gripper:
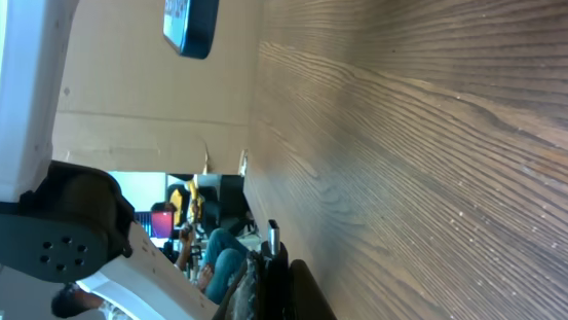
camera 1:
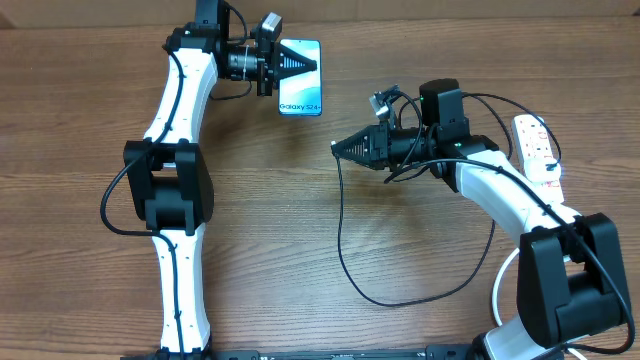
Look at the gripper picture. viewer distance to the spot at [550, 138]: 19.0 cm
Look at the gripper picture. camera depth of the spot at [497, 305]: 22.0 cm
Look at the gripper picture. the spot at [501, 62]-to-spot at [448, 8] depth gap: 4.2 cm
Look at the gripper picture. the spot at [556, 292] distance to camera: 18.7 cm
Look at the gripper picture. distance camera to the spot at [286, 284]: 8.1 cm
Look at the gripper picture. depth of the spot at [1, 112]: 22.0 cm
